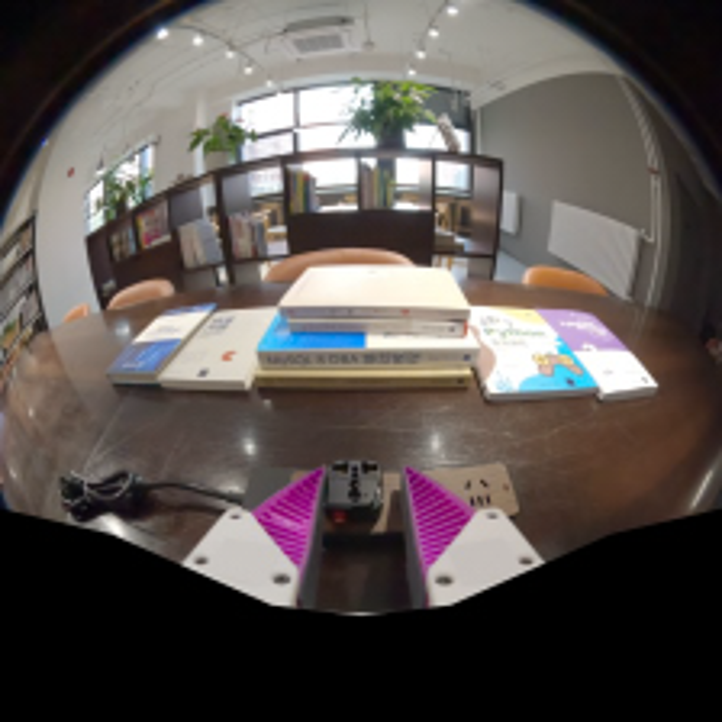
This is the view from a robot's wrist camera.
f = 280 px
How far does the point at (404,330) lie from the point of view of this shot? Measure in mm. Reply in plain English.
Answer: The depth of the point at (404,330) is 341 millimetres.
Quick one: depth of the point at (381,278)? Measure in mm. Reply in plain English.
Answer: Seen from the camera, the point at (381,278) lies at a depth of 401 millimetres.
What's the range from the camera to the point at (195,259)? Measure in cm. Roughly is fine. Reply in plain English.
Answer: In this image, the depth of the point at (195,259) is roughly 153 centimetres.
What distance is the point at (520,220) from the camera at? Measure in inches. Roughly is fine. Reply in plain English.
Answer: The distance from the camera to the point at (520,220) is 138 inches.
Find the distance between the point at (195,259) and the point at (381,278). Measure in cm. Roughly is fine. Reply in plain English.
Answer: As the crow flies, the point at (195,259) to the point at (381,278) is 168 centimetres.
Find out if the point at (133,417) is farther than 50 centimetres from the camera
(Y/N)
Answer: N
